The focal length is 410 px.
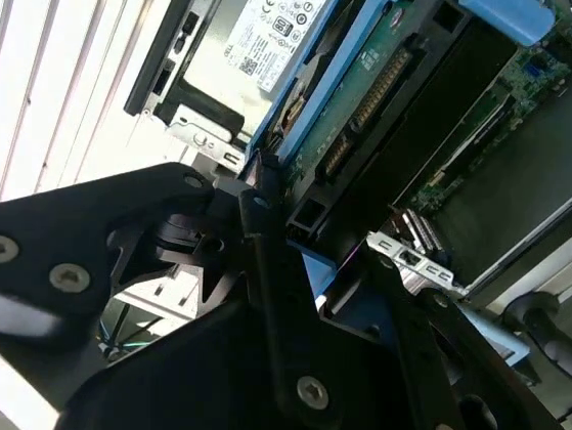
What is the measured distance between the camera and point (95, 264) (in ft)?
0.234

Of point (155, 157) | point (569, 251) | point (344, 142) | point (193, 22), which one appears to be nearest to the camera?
point (344, 142)

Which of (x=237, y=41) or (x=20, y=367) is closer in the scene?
(x=20, y=367)

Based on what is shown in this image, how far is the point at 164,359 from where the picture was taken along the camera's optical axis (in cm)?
6.5

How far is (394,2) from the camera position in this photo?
0.118 meters

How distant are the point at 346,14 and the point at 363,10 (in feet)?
0.105

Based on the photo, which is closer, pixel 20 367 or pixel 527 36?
pixel 20 367

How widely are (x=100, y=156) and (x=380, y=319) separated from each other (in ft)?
1.540

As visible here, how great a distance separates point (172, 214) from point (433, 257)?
0.339 m

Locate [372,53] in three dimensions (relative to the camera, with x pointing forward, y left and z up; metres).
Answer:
(0.117, -0.025, 0.046)

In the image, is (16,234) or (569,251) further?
(569,251)

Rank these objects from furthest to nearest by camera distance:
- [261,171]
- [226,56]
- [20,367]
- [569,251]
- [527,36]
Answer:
[569,251] > [226,56] > [261,171] > [527,36] > [20,367]

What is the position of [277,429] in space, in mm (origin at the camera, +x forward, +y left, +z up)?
(62, 1, -33)

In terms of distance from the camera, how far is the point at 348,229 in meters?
0.123

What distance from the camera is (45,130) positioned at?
1.537 ft

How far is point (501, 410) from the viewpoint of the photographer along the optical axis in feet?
0.301

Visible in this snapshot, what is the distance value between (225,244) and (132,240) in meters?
0.026

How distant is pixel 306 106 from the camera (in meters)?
0.148

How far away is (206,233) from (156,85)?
20.5 cm

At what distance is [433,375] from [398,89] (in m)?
0.069

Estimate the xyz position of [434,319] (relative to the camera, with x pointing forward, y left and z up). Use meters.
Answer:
(0.112, -0.041, -0.029)

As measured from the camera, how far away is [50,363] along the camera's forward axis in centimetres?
6.1

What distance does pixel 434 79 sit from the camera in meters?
0.103
